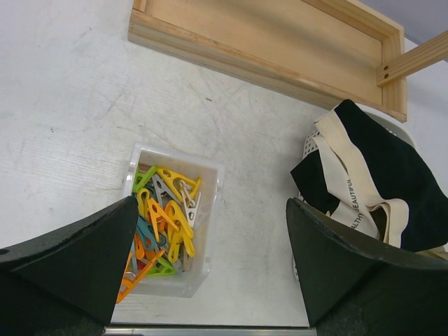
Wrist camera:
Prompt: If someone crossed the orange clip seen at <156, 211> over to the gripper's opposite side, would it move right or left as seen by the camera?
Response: Right.

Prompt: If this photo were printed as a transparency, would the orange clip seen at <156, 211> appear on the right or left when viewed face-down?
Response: Right.

